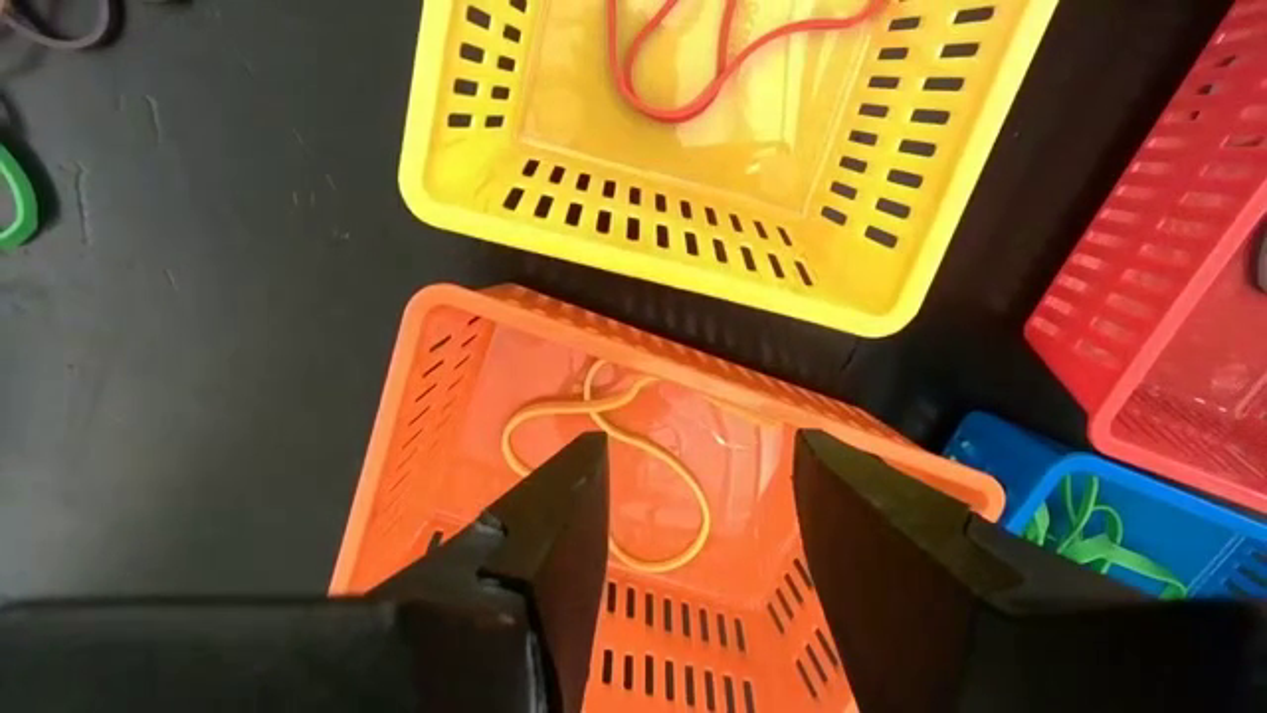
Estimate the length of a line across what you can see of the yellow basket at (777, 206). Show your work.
Physical size: about 11.7 cm
Edges: (400, 168), (980, 168)
Apparent size = 980 - 400 = 580 px
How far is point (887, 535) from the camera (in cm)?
7.2
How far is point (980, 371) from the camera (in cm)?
21.0
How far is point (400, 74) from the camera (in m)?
0.17
